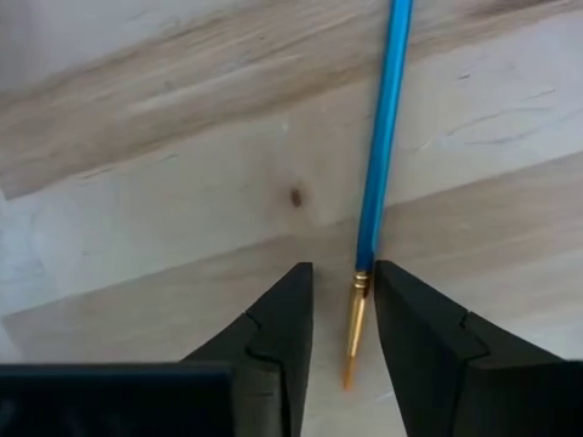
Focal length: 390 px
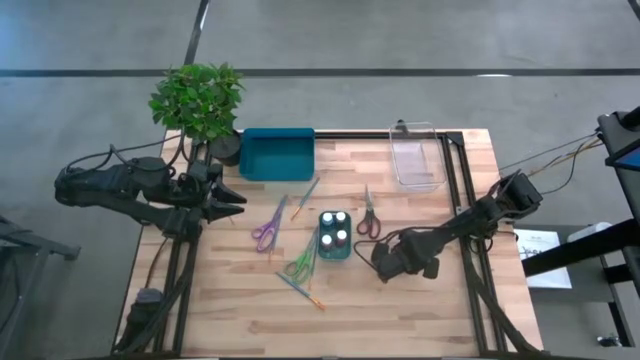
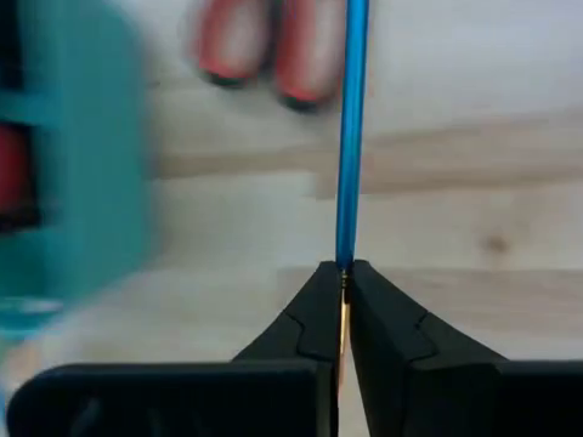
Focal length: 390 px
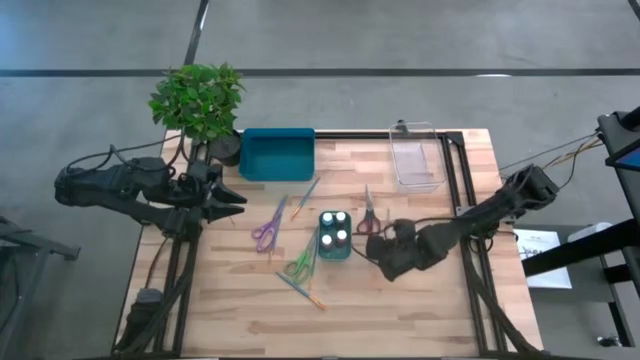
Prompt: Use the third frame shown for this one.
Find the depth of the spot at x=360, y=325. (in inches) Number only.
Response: 3.4

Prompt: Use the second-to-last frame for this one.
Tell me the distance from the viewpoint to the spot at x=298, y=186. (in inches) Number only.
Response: 6.9

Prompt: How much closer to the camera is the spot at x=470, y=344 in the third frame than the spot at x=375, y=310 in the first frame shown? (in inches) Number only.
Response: 1.7

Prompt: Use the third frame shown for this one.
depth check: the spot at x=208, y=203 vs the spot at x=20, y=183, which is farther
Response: spot at x=208, y=203

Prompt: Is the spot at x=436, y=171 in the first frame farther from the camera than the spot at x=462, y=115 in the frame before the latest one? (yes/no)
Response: no

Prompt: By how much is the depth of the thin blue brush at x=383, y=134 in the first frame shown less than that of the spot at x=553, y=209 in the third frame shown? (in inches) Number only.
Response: 1.7

